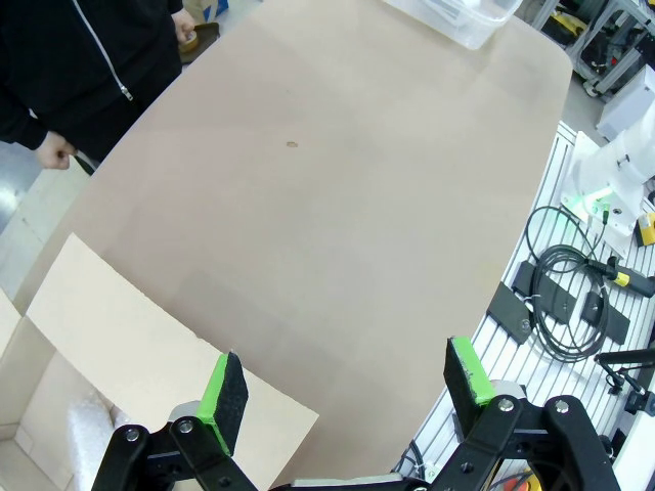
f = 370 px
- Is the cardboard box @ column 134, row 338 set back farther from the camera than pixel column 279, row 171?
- Nope
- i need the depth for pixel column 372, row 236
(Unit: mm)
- 492 mm
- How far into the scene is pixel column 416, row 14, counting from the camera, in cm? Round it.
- 59 cm
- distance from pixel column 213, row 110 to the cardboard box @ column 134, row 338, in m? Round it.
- 0.36 m
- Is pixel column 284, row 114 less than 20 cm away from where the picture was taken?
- Nope
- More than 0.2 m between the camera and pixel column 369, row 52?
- Yep
